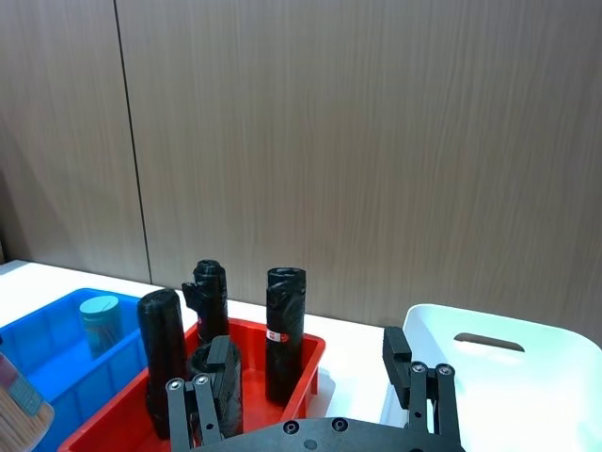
Which one is closer up, the spot at pixel x=596, y=152 or the spot at pixel x=303, y=387?
a. the spot at pixel x=596, y=152
b. the spot at pixel x=303, y=387
Answer: b.
is the spot at pixel x=418, y=397 more distant from the lens than the spot at pixel x=440, y=326
a. No
b. Yes
Answer: a.
The spot at pixel x=201, y=169 closer than 0.4 m to the lens?
a. Yes
b. No
Answer: b.
Please estimate how far the spot at pixel x=184, y=48 lies from the spot at pixel x=596, y=152.
a. 0.27 m
b. 1.29 m
c. 0.12 m
d. 0.59 m
Answer: d.
What is the distance between the camera and the spot at pixel x=184, y=48?
a. 0.58 m
b. 0.84 m
Answer: a.
